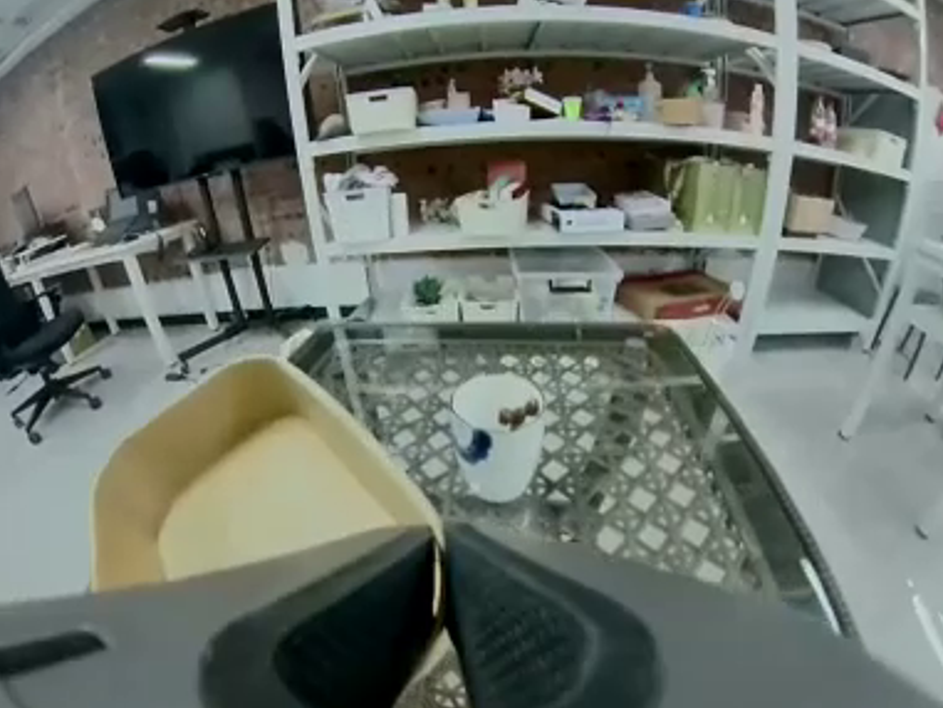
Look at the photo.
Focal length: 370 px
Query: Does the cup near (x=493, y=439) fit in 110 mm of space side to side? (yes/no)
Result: yes
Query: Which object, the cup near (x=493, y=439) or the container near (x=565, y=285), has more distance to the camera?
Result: The container is deeper.
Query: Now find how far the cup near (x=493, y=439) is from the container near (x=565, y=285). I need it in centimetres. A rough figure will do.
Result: It's about 124 cm.
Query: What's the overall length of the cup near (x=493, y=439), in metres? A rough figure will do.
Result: Roughly 0.11 m at its longest.
